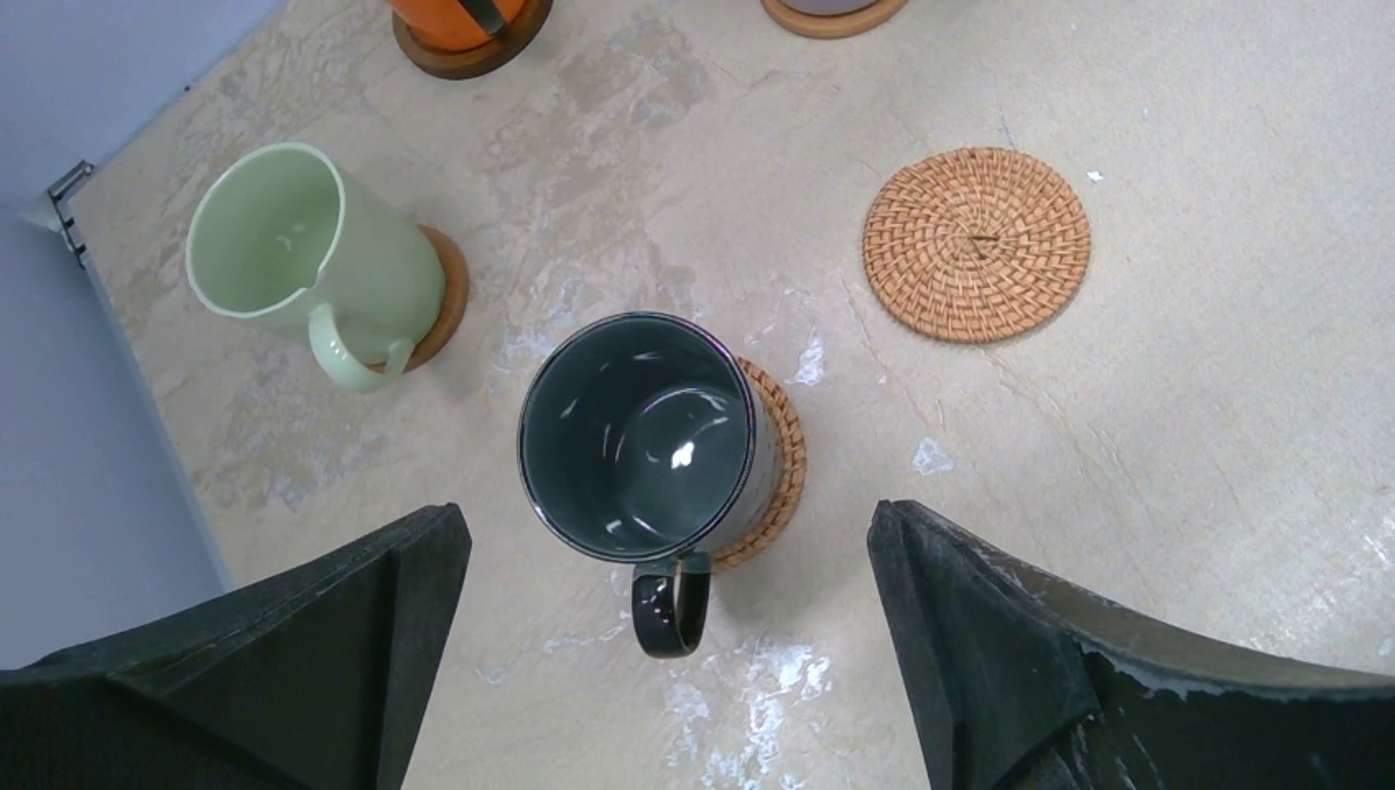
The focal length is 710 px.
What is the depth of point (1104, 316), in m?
0.308
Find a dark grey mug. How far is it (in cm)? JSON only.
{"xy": [647, 435], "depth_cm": 33.4}
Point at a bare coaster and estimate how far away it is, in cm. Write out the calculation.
Pixel: (976, 231)
Edges: (864, 245), (1089, 245)
Span in the image = 1089 - 864 = 225 px
Actual span ≈ 9.9 cm
Depth = focal length × actual span / span in the image = 710 × 9.9 / 225 = 31.2 cm
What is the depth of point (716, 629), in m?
0.321
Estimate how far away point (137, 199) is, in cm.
48.7
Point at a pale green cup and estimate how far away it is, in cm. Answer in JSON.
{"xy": [298, 254], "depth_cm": 37.0}
